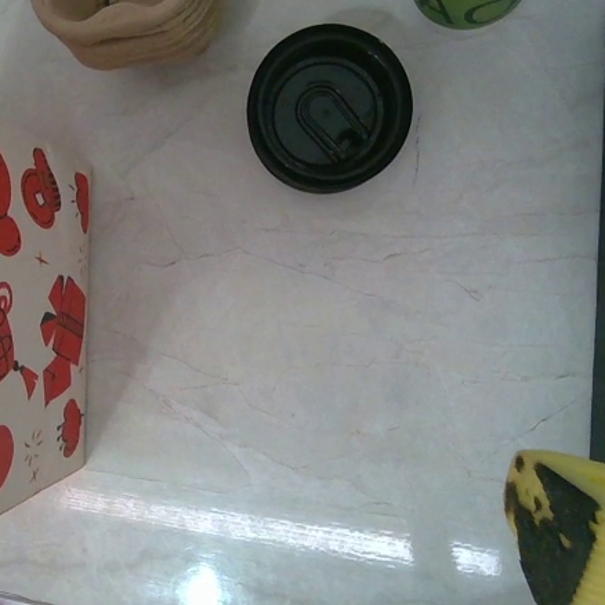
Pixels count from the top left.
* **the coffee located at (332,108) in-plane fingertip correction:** 5.8 centimeters to the right, then 2.0 centimeters up.
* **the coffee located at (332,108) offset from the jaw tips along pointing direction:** 25.8 centimeters.
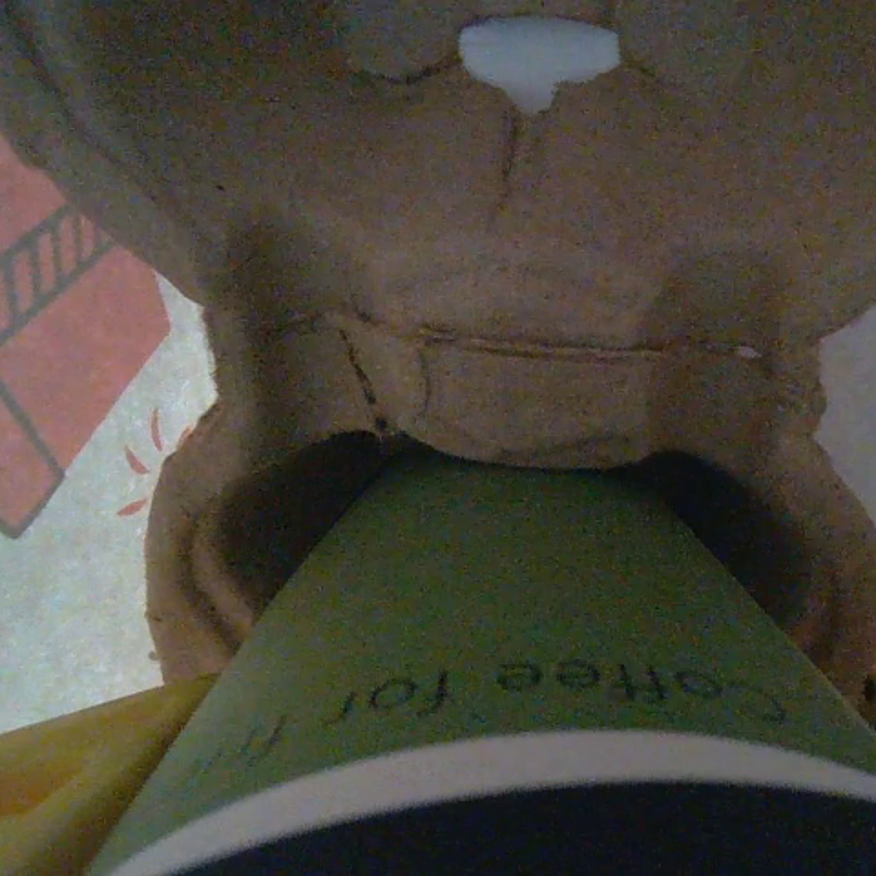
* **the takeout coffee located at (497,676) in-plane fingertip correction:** 0.5 centimeters to the left, then 3.2 centimeters up.
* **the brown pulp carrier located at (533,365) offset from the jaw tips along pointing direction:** 1.4 centimeters.
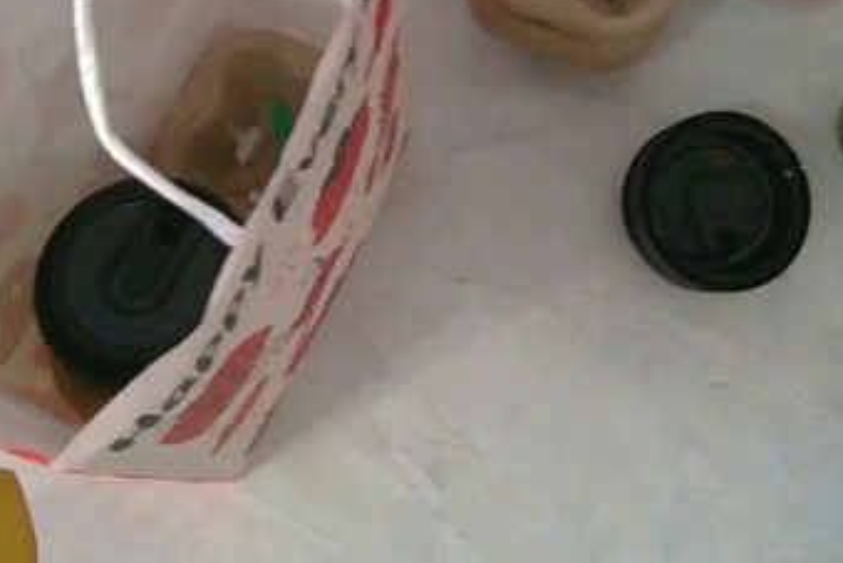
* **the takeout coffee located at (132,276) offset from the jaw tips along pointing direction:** 25.1 centimeters.
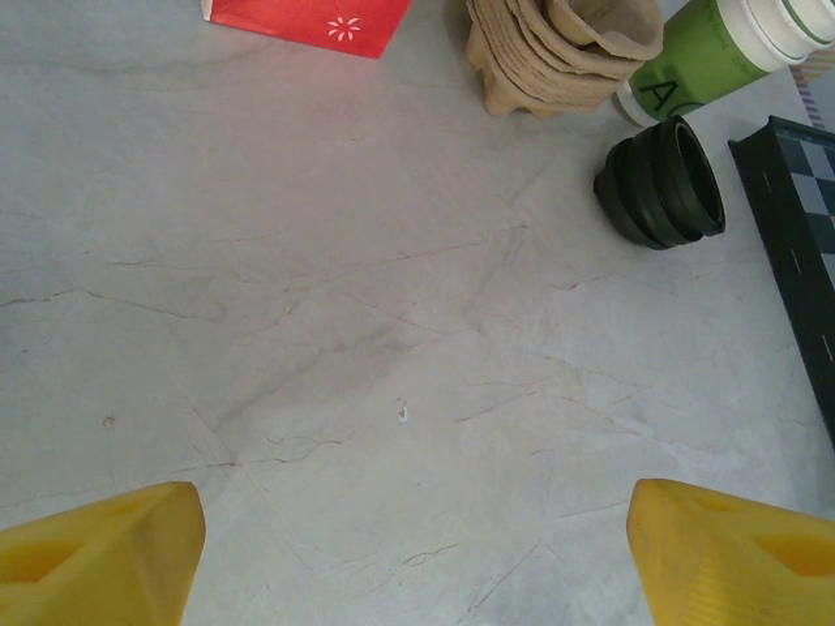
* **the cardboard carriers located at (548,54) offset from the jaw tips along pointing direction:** 27.0 centimeters.
